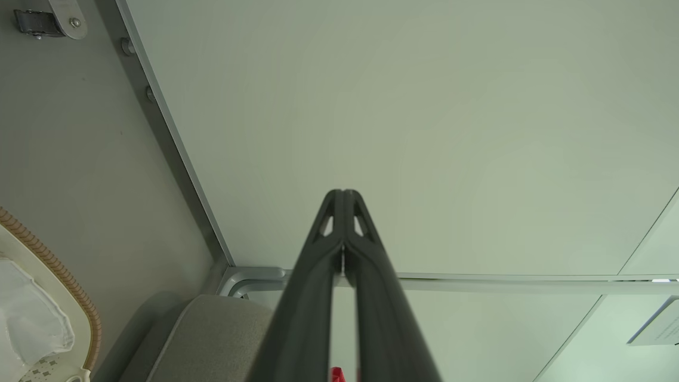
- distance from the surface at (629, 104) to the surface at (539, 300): 586 mm
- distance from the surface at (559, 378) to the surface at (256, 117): 1427 mm
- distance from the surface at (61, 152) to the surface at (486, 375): 1475 mm
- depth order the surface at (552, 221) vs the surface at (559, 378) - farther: The surface at (559, 378)
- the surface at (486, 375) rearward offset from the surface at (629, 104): 633 mm
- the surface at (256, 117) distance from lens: 599 mm
